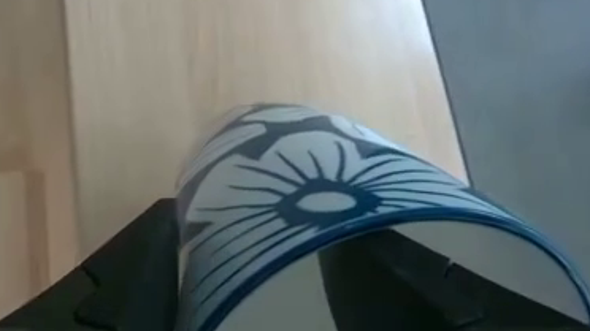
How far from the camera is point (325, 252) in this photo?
10.7 cm

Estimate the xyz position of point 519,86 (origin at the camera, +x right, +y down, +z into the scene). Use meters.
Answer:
(0.810, -0.296, 2.021)

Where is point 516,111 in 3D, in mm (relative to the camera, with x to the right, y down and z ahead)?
(777, -198, 1974)

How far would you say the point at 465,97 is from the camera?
1848 millimetres

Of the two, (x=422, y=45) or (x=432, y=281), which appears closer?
(x=432, y=281)

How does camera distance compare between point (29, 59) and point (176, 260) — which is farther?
point (29, 59)

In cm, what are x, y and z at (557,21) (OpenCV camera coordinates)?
(106.7, -60.0, 227.3)

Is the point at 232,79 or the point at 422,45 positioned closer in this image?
the point at 232,79

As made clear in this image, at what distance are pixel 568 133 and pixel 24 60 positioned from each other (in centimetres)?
214.7

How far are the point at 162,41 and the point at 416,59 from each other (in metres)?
0.141

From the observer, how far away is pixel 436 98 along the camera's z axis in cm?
28.5

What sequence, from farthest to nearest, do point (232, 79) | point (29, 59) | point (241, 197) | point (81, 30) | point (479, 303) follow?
point (29, 59)
point (232, 79)
point (81, 30)
point (241, 197)
point (479, 303)

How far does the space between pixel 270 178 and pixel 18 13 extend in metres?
0.297

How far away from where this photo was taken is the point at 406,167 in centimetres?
10.3

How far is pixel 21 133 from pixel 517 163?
184.7cm

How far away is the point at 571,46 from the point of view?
227.6cm

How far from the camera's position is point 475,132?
182.8cm

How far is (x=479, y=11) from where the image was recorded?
2015 mm

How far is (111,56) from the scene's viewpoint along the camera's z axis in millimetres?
194

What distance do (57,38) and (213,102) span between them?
7.02 inches

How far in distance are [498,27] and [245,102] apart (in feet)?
6.722

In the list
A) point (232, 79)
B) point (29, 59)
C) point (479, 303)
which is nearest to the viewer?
point (479, 303)

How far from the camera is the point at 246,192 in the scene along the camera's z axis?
100 millimetres
